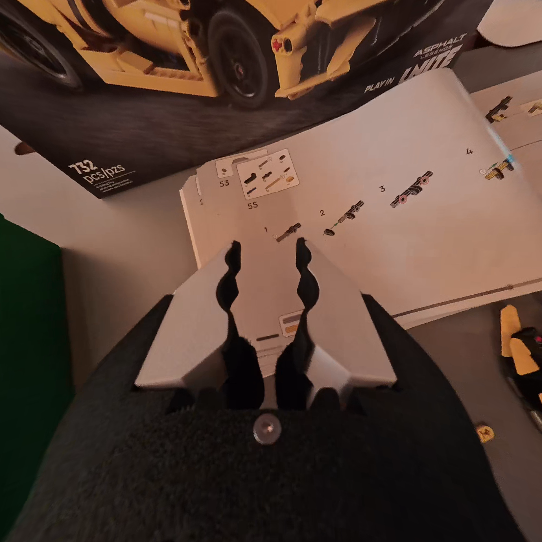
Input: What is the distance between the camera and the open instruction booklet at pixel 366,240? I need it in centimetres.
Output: About 19.7 centimetres.
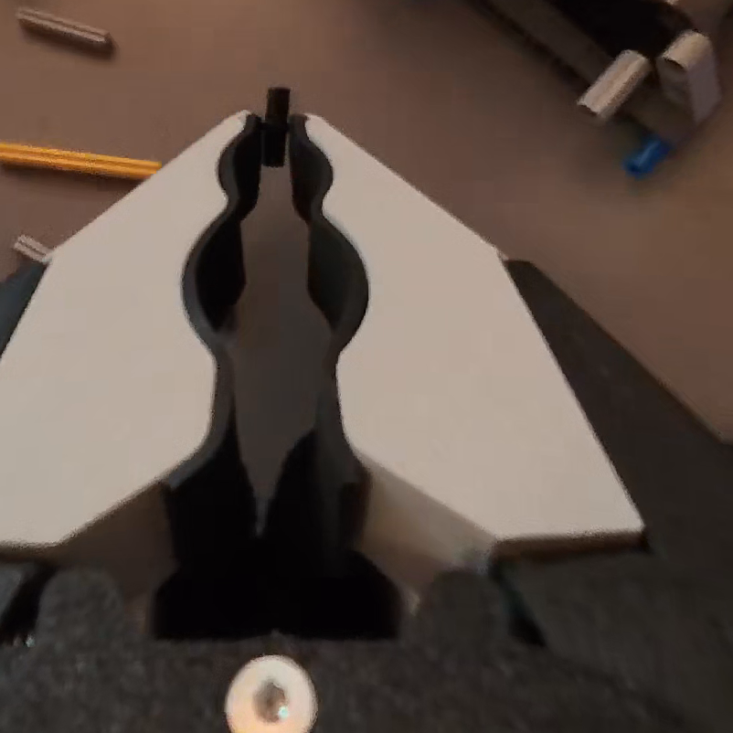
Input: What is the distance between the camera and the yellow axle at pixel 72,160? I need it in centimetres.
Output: About 15.5 centimetres.
